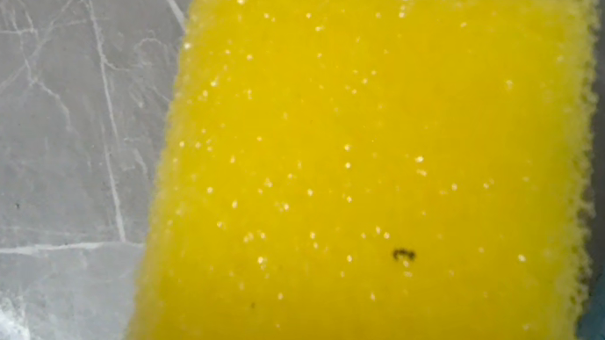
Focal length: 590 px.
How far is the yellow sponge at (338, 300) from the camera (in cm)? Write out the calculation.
Physical span ~ 6.9 cm
Edges: (141, 276), (573, 329)
Span in the image = sqrt((573 - 141)**2 + (329 - 276)**2) = 435 px
Distance = focal length * physical span / span in the image = 590 * 6.9 / 435 = 9.4 cm
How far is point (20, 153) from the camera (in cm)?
20.0
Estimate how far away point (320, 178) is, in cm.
9.6
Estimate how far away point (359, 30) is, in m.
0.102
